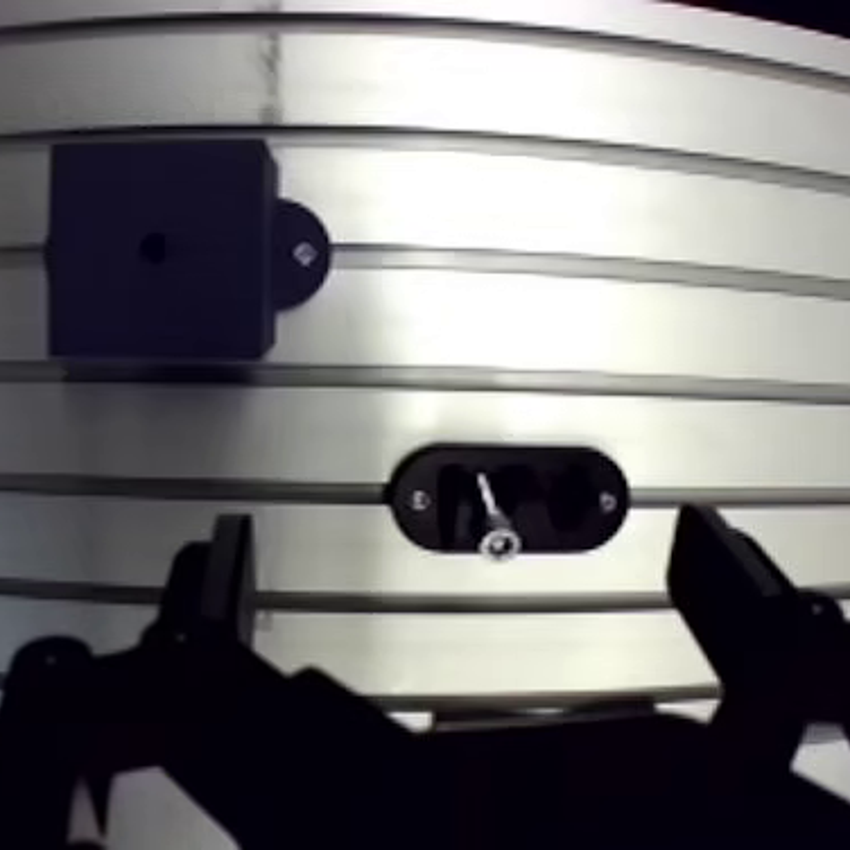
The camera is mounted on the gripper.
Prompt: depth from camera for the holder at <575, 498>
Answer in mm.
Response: It's roughly 343 mm from the lens.

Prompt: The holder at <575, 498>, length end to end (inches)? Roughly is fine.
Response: It's 4 in long.

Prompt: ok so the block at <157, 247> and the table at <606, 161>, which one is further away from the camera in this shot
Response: That's the table.

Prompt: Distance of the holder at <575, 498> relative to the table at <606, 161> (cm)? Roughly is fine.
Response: approx 14 cm

